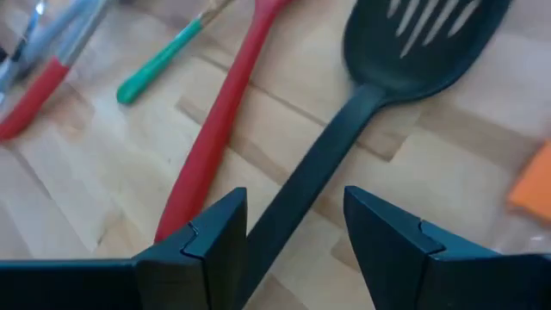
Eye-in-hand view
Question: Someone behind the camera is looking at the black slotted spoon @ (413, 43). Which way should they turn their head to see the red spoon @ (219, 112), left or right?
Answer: left

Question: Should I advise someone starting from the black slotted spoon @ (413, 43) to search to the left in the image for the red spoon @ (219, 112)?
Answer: yes

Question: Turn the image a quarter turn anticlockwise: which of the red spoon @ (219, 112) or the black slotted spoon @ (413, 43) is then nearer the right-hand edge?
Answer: the red spoon

